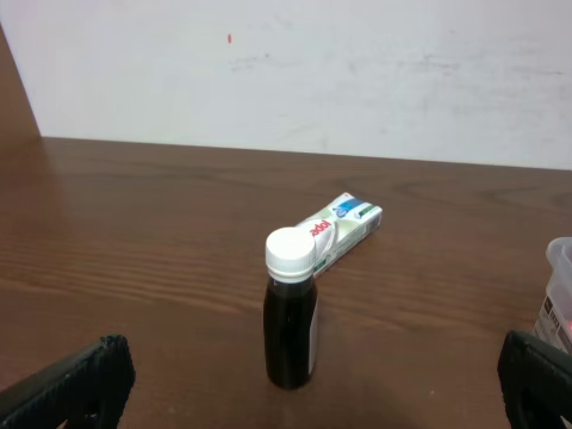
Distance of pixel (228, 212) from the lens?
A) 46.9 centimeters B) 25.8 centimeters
A)
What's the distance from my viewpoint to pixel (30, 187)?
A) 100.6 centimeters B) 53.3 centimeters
B)
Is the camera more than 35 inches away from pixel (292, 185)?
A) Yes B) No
B)
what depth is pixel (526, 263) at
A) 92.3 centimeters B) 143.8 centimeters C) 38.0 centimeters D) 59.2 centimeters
C)
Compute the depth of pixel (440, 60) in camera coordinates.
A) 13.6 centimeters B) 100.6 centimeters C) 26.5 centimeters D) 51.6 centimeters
D)
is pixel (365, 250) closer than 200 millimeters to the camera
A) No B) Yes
A)
